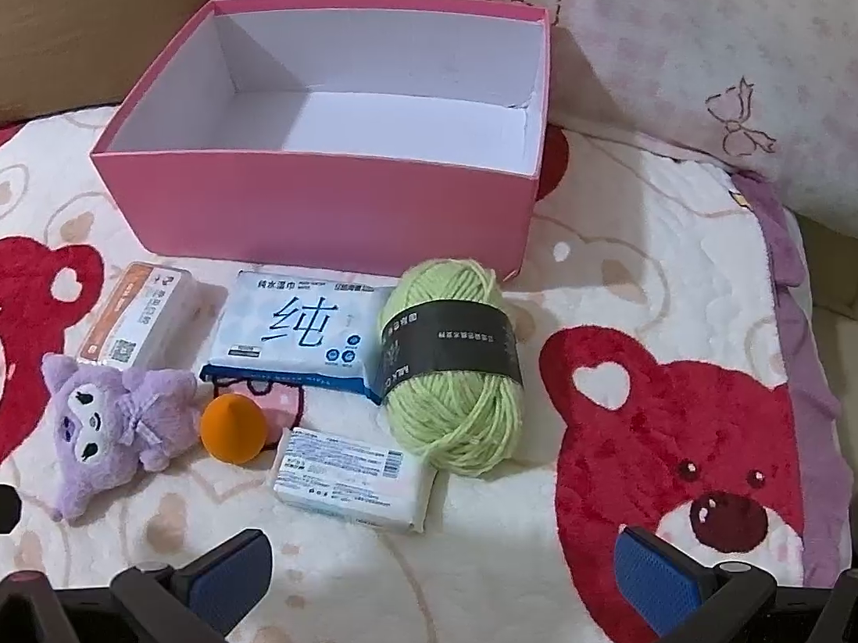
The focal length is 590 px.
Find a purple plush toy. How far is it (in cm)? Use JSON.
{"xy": [116, 418], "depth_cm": 30.6}
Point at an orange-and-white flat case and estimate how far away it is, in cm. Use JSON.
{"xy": [139, 316], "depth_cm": 35.0}
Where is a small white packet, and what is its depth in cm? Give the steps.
Location: (354, 480)
Endpoints: (274, 461), (430, 497)
Size in pixels = √((430 - 274)² + (497 - 461)²) = 160 px
Actual size ≈ 8.7 cm
Distance from the camera = focal length · actual size / size in pixels = 590 · 8.7 / 160 = 32.1 cm
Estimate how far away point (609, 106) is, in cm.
42.9
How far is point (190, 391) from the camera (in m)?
0.329
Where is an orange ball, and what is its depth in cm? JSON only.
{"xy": [233, 430], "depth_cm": 31.1}
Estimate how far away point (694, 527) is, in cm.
30.6
